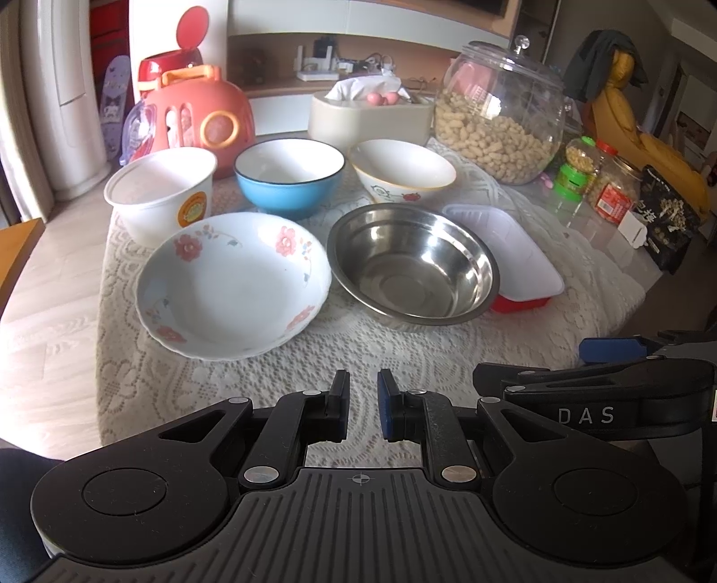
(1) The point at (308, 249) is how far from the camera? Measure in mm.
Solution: 335 mm
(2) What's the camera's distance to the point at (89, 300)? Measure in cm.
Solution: 74.8 cm
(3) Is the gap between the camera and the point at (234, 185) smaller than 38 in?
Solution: yes
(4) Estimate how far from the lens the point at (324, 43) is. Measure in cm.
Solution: 152.8 cm
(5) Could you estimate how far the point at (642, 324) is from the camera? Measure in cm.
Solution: 43.0 cm
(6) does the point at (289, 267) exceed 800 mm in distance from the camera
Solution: no
